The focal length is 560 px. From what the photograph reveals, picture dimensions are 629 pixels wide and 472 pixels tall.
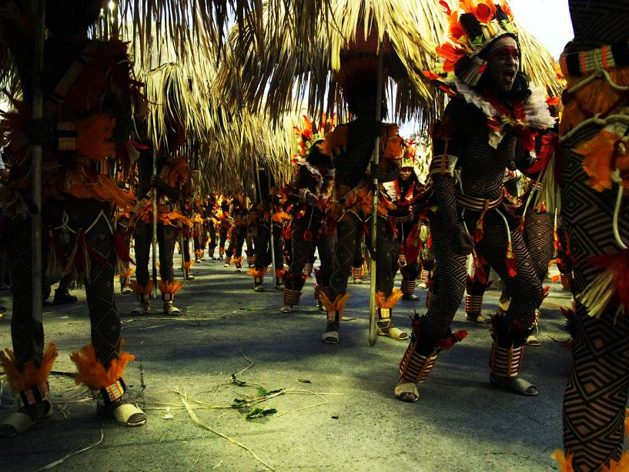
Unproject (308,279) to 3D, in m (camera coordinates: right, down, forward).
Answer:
(-0.12, 0.81, 10.63)

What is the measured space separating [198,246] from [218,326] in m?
11.7

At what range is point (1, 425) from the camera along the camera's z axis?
241 cm

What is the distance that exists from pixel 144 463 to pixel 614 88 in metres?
1.97

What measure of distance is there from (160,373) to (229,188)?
6.03 meters

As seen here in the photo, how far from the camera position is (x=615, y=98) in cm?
135

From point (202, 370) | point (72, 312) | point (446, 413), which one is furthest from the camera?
point (72, 312)

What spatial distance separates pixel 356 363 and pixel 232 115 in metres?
4.39

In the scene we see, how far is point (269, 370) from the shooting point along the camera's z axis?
349 centimetres

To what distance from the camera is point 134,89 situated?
2.73 m

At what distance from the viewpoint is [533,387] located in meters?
3.00

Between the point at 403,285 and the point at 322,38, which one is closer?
the point at 322,38

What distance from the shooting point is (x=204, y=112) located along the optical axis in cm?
680

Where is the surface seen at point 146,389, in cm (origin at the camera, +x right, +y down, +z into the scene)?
(-90, 83, 305)

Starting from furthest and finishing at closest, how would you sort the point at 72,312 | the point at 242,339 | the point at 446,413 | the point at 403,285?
1. the point at 403,285
2. the point at 72,312
3. the point at 242,339
4. the point at 446,413

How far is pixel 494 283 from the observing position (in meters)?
8.68

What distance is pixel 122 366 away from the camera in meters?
2.67

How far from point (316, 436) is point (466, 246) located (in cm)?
117

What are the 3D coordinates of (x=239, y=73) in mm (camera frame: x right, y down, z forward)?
(-579, -1260, 4388)

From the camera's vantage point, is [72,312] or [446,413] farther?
[72,312]

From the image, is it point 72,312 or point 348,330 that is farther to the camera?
point 72,312

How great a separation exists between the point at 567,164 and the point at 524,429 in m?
1.48

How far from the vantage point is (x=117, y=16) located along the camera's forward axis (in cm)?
324
